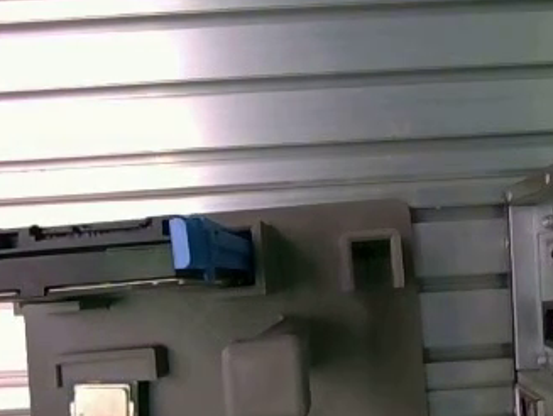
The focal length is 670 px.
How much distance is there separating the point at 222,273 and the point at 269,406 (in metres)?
0.07

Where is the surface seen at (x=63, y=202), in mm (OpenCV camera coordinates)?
(-119, -3, 397)

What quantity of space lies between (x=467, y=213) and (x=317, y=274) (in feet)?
0.30

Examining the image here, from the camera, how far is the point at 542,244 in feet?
1.12

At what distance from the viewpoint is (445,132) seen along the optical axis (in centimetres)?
37.6

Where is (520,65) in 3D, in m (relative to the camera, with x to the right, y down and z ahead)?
(0.140, -0.082, 0.375)

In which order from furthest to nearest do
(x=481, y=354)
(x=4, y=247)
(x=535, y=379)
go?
1. (x=481, y=354)
2. (x=535, y=379)
3. (x=4, y=247)

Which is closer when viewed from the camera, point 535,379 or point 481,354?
point 535,379

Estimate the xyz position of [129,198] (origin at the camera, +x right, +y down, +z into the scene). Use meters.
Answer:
(-0.082, -0.005, 0.393)

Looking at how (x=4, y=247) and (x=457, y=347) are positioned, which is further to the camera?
(x=457, y=347)

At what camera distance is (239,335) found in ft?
1.22

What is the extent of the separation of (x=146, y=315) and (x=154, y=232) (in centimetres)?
15.8

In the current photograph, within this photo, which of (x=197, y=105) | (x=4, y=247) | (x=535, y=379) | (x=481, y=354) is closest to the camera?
(x=4, y=247)

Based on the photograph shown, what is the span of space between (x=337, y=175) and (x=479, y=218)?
8.4 centimetres

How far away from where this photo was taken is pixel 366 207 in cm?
37.1

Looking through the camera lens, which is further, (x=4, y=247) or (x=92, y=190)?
(x=92, y=190)

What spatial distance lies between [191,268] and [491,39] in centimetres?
24.6

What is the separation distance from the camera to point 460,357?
0.36 meters

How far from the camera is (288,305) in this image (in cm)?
37.0

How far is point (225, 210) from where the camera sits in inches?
15.18

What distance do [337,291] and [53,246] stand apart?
175mm

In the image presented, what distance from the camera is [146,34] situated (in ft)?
1.31

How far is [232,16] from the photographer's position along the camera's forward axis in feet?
1.30
